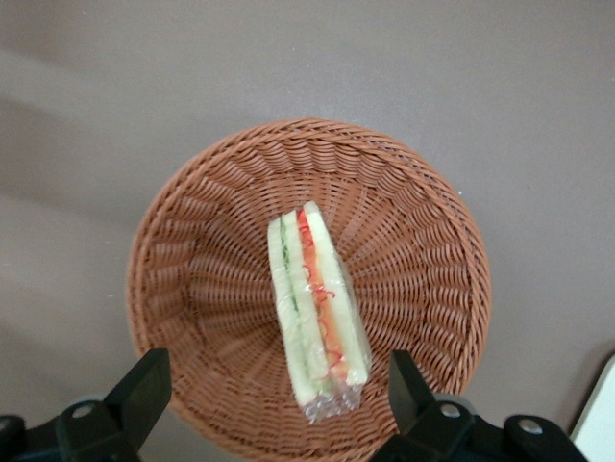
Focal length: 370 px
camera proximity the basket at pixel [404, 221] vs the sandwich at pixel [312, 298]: the sandwich
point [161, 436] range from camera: 0.377 m
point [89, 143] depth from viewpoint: 0.335 m
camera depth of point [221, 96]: 0.327 m
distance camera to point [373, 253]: 0.327 m
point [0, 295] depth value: 0.358 m
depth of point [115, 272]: 0.353 m
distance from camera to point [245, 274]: 0.333 m
